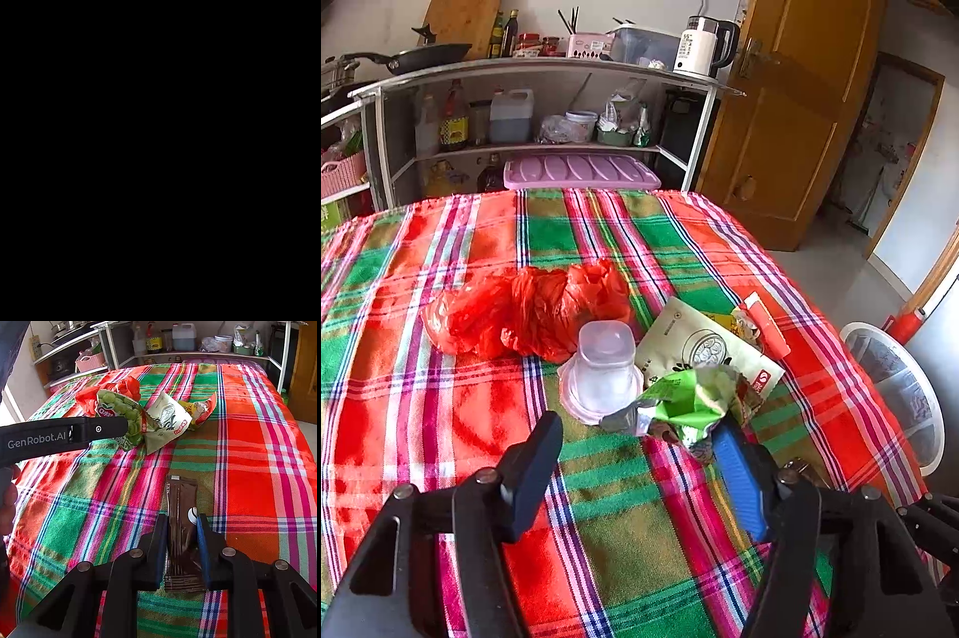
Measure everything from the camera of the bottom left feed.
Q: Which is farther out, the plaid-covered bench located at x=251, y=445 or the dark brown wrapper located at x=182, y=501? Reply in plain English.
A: the plaid-covered bench
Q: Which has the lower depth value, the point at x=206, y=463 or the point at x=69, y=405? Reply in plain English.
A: Pretty sure it's the point at x=206, y=463.
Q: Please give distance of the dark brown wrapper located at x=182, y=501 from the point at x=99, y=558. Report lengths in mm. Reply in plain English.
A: roughly 77 mm
